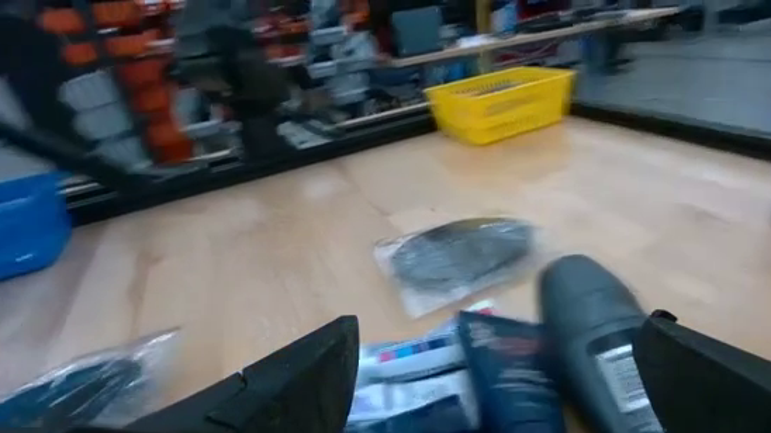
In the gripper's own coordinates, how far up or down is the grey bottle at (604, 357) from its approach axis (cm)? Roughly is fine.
4 down

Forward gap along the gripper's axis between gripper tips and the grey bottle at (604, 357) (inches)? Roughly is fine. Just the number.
2

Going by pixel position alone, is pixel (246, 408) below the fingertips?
Yes

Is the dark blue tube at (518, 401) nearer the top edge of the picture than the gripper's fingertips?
No

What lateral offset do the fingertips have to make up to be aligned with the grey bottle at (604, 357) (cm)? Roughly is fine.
5 right

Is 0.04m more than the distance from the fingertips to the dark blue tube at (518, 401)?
No

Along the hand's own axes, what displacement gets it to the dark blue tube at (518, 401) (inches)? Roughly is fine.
1 right; 2 down; 2 forward

